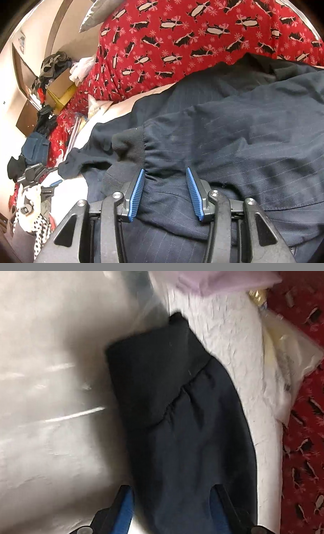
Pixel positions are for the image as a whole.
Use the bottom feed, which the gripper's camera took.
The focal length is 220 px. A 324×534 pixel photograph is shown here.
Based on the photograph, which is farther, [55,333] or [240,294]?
[240,294]

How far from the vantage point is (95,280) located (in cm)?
12.6

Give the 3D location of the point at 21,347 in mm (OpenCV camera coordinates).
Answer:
(-70, -31, 91)

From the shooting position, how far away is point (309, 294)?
31.6cm

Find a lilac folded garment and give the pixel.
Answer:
(211, 271)

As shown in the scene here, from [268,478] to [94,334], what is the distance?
0.340 m

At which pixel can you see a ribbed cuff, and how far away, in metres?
(154, 369), 0.118 metres

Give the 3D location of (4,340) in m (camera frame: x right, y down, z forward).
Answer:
(-0.078, -0.034, 0.084)

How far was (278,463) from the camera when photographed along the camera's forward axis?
0.362 m

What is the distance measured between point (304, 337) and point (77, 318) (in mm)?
382

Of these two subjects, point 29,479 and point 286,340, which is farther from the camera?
point 286,340

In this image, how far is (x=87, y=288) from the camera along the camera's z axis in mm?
122

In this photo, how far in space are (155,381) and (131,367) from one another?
0.015 metres

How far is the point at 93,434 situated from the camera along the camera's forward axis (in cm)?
11.4

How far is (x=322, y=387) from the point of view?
1.066ft

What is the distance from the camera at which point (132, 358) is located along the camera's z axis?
0.111 m

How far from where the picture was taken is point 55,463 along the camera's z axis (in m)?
0.097

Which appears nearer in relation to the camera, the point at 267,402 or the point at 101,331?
the point at 101,331

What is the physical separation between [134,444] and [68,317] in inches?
3.26
